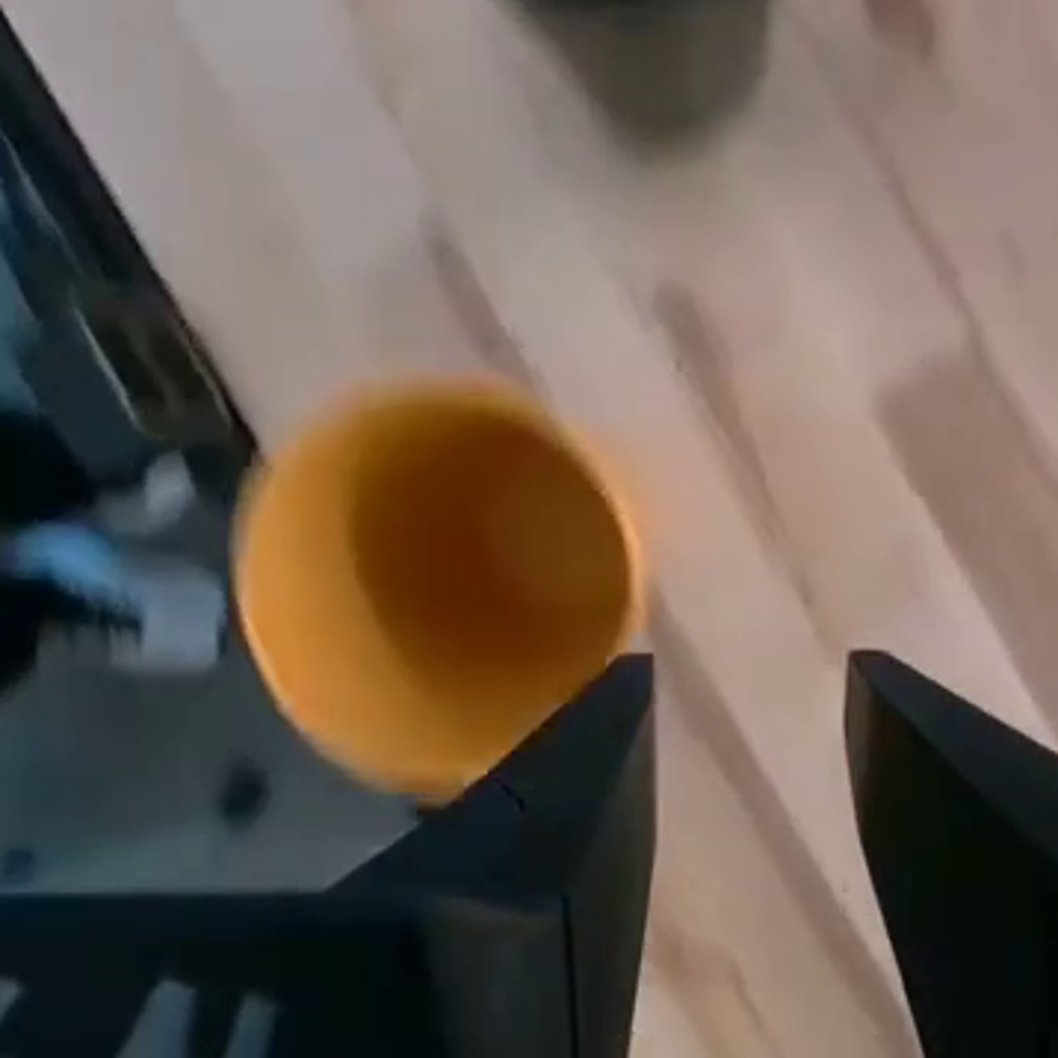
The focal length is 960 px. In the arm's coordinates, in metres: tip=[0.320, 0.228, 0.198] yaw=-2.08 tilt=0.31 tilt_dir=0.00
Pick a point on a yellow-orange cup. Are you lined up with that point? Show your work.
Yellow-orange cup: at (438, 551)
Going straight down, the gripper lands at: (804, 529)
Gap right in the image ≈ -0.112 m
Gap up in the image ≈ -0.005 m
Image right, in the arm's axes = (cos(yaw), sin(yaw)) = (cos(-2.08), sin(-2.08)) = (-0.487, -0.873)
Image up, in the arm's axes = (-sin(yaw), cos(yaw)) = (0.873, -0.487)
Move = gap right * image right + gap up * image up = -0.112 * (-0.487, -0.873) + (-0.005) * (0.873, -0.487) = (0.050, 0.100) m
Goal = tip + move = (0.320, 0.228) + (0.050, 0.100) = (0.370, 0.328) m
Distance to move = sqrt(0.050^2 + 0.100^2) = 0.112 m
Lined up (within 0.02 m)? 0.112 >= 0.02, so no
